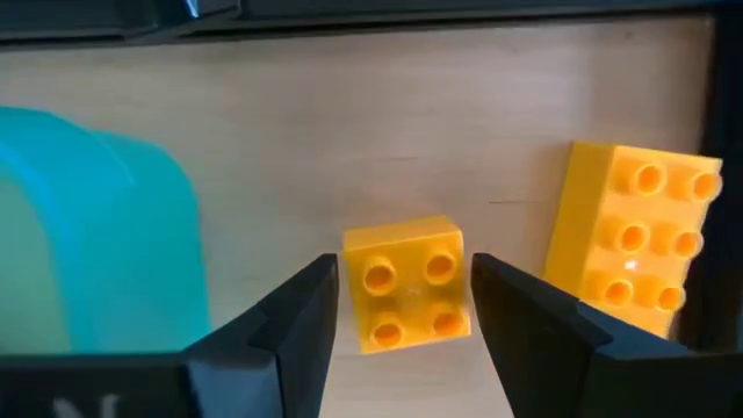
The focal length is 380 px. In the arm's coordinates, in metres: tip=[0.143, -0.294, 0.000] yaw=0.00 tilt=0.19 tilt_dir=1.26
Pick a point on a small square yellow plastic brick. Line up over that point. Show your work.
Small square yellow plastic brick: pixel (403, 256)
Where the gripper would land: (407, 272)
Gap right in the image ≈ -0.003 m
Gap up in the image ≈ 0.008 m
Image right, in the arm's axes = (cos(yaw), sin(yaw)) = (cos(0.00), sin(0.00)) = (1.000, 0.000)
Image up, in the arm's axes = (-sin(yaw), cos(yaw)) = (0.000, 1.000)
Move = gap right × image right + gap up × image up = -0.003 × (1.000, 0.000) + 0.008 × (0.000, 1.000) = (-0.003, 0.008) m
Goal = tip + move = (0.143, -0.294) + (-0.003, 0.008) = (0.140, -0.286) m
Length of the move = √((-0.003)² + 0.008²) = 0.009 m
Lined up before moving (within 0.02 m)? 0.009 < 0.02, so yes
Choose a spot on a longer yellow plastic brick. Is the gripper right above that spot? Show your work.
Longer yellow plastic brick: pixel (641, 192)
Where the gripper would land: (407, 272)
Gap right in the image ≈ 0.058 m
Gap up in the image ≈ 0.026 m
Image right, in the arm's axes = (cos(yaw), sin(yaw)) = (cos(0.00), sin(0.00)) = (1.000, 0.000)
Image up, in the arm's axes = (-sin(yaw), cos(yaw)) = (0.000, 1.000)
Move = gap right × image right + gap up × image up = 0.058 × (1.000, 0.000) + 0.026 × (0.000, 1.000) = (0.058, 0.026) m
Goal = tip + move = (0.143, -0.294) + (0.058, 0.026) = (0.201, -0.268) m
Length of the move = √(0.058² + 0.026²) = 0.064 m
Lined up (within 0.02 m)? 0.064 ≥ 0.02, so no
